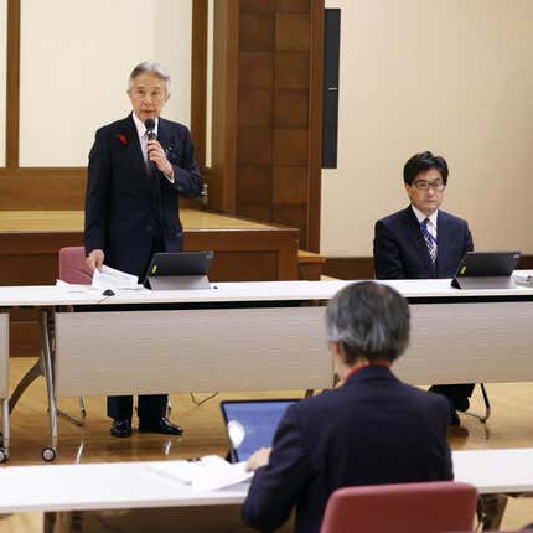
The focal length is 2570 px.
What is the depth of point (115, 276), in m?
10.280
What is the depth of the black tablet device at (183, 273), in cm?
1036.2
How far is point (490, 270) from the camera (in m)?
10.620
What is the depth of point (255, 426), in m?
5.854
